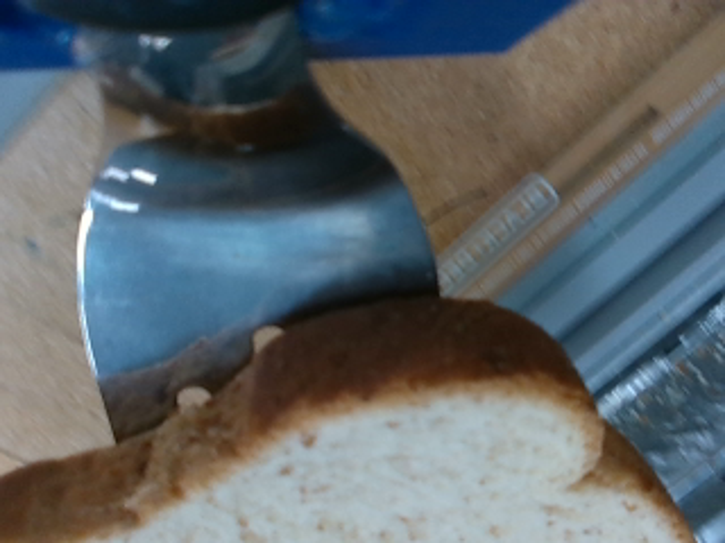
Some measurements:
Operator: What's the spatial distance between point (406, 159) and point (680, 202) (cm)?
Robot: 9.5 centimetres
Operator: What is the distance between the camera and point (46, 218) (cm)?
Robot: 24.0 centimetres
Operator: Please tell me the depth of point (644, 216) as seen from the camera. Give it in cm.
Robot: 20.3 centimetres
